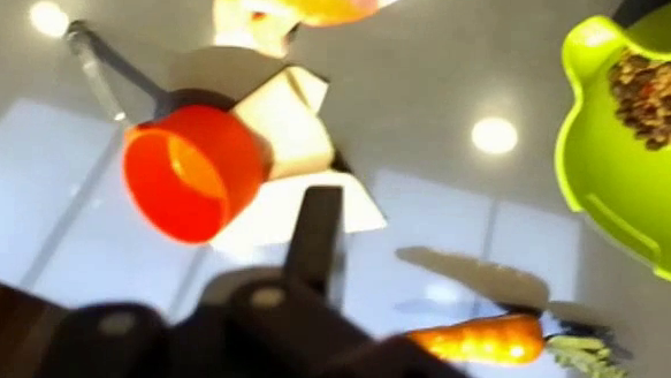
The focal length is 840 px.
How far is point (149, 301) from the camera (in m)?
0.783
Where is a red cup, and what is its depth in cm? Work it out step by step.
Position in the image: (191, 153)
Edges: (134, 201), (258, 142)
Apparent span = √((258 − 134)² + (201 − 142)²) = 137 px
Actual span ≈ 9.4 cm
Depth = focal length × actual span ÷ apparent span = 840 × 9.4 ÷ 137 = 57.6 cm
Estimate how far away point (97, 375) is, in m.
0.097
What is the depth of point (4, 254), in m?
0.776
